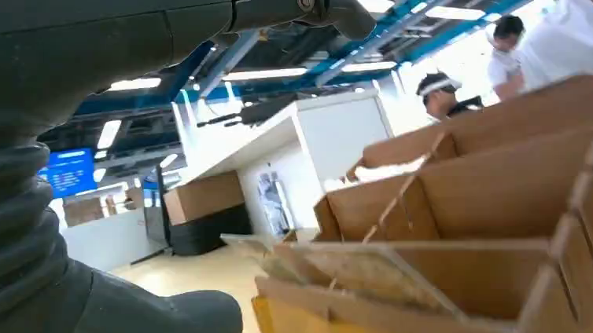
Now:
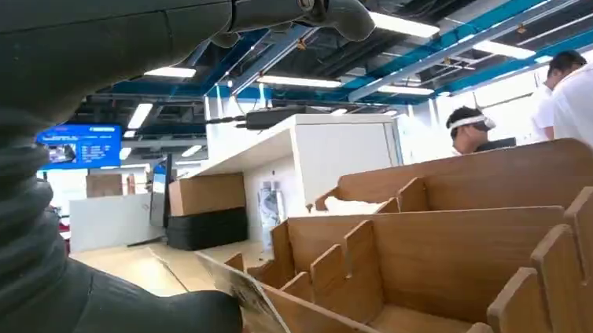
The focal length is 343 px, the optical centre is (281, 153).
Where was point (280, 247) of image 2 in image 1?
[324, 220]
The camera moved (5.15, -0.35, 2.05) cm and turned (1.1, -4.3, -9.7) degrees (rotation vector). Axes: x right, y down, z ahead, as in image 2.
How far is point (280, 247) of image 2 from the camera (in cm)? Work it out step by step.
Same point in image 1: (324, 220)
Lens distortion: small
With the camera's turn undone = (324, 220) rotated by (-1.1, 4.3, 9.7) degrees = (338, 236)
Disparity in x = 338 − 280 = 58 px
Pixels from centre = 338 − 281 = 57 px
Depth = (focal length × move right − pixels from centre × move ahead) ÷ disparity = (343 × 5.15 − 57 × 2.05) ÷ 58 = (1766.45 − 116.85) ÷ 58 = 1649.6 ÷ 58 = 28.4 cm
